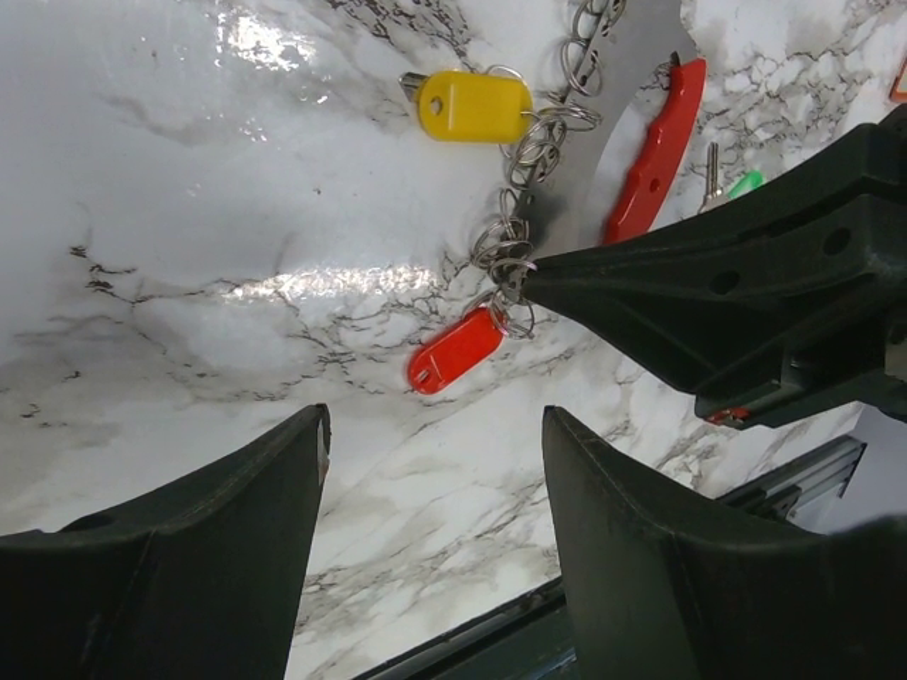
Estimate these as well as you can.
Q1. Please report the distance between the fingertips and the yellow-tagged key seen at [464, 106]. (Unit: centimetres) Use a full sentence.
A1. Distance from the claw tips to the yellow-tagged key seen at [464, 106] is estimated at 10.7 centimetres.

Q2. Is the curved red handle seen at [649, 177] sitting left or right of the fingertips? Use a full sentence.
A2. Measured against the claw, the curved red handle seen at [649, 177] lies right.

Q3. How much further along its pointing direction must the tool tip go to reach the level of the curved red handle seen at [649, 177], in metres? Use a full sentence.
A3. The approach depth from the fingertips to the curved red handle seen at [649, 177] is about 0.149 metres.

